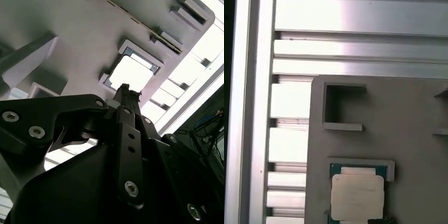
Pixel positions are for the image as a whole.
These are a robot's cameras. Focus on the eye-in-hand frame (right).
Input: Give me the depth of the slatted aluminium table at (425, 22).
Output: The slatted aluminium table at (425, 22) has a depth from the camera of 10.1 in.
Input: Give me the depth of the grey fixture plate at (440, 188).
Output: The grey fixture plate at (440, 188) has a depth from the camera of 9.5 in.
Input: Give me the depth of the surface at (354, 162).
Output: The surface at (354, 162) has a depth from the camera of 9.5 in.
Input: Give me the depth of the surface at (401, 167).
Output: The surface at (401, 167) has a depth from the camera of 9.7 in.
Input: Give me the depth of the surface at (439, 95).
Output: The surface at (439, 95) has a depth from the camera of 9.2 in.
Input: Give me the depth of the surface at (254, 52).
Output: The surface at (254, 52) has a depth from the camera of 10.7 in.
